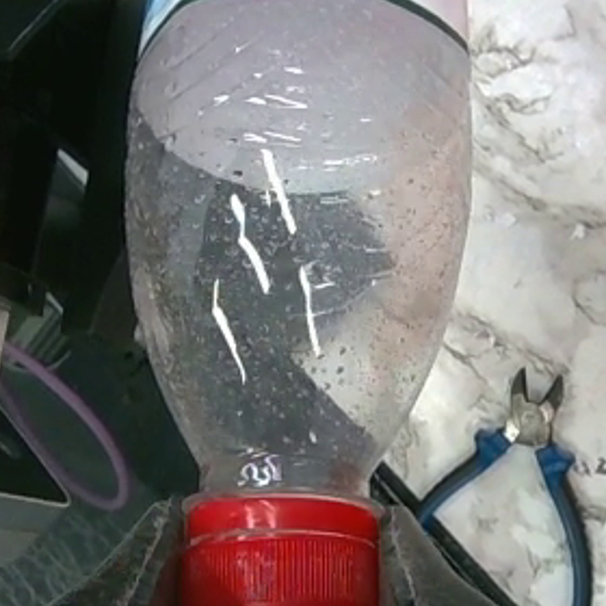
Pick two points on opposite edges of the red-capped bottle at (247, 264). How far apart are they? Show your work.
Actual size ≈ 5.7 cm
Opposite edges: (133, 264), (457, 264)
Size in pixels = 457 − 133 = 324 px
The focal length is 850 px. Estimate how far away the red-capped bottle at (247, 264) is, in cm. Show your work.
Depth = focal length × actual size / size in pixels = 850 × 5.7 / 324 = 15.0 cm
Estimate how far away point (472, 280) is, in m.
0.497
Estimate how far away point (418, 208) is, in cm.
14.3
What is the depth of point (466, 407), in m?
0.504
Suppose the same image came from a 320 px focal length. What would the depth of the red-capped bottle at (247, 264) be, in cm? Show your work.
Depth = focal length × actual size / size in pixels = 320 × 5.7 / 324 = 5.6 cm
